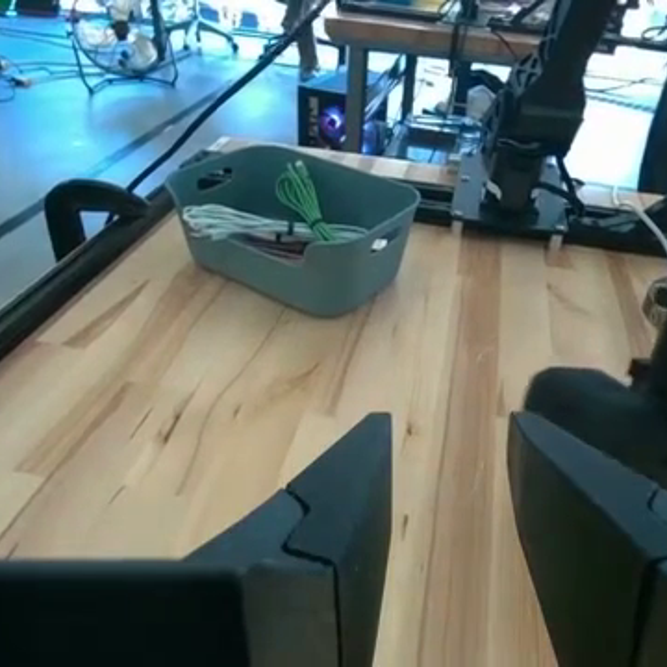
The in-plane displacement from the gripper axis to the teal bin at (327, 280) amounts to 6.8 centimeters left and 6.4 centimeters down.
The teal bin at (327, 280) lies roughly 37.8 centimeters from the fingertips.
